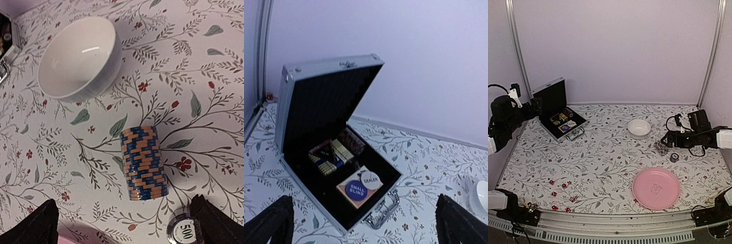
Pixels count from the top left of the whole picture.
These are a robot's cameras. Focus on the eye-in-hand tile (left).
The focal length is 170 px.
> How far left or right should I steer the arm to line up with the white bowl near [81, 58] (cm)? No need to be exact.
left: 6 cm
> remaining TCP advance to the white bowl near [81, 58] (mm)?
approx. 195 mm
